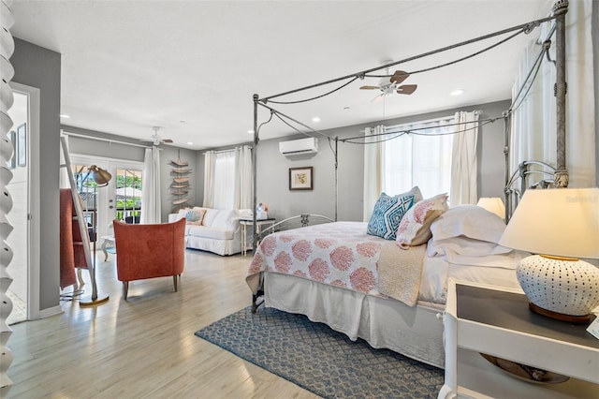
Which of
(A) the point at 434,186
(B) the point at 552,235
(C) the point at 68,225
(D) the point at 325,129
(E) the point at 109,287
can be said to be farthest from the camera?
(D) the point at 325,129

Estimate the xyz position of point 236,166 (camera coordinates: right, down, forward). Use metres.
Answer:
(-1.58, -0.83, 6.28)

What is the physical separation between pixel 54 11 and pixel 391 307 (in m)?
3.36

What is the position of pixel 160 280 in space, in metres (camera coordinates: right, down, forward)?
(-1.91, 1.11, 3.44)

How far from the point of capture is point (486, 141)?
3.71 meters

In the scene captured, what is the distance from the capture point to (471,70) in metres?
2.74

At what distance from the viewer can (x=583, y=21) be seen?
128 centimetres

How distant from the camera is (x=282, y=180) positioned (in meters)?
5.80

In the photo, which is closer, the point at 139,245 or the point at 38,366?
the point at 38,366

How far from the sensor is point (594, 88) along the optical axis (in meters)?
1.23

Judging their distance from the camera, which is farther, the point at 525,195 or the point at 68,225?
the point at 68,225

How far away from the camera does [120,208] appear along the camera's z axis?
225 inches

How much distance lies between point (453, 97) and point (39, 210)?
16.2ft

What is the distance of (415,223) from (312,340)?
1.22 meters

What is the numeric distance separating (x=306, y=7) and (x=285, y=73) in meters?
0.99

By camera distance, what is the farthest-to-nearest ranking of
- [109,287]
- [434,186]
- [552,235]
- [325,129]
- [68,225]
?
[325,129] → [434,186] → [109,287] → [68,225] → [552,235]

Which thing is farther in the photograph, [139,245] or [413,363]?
[139,245]

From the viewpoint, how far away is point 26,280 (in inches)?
90.2

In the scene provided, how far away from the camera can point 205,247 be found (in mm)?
5160

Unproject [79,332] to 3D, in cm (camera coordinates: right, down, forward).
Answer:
(-183, 110, 209)

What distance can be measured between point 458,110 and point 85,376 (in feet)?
16.8

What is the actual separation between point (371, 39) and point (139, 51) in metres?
2.16

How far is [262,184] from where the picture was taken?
609cm
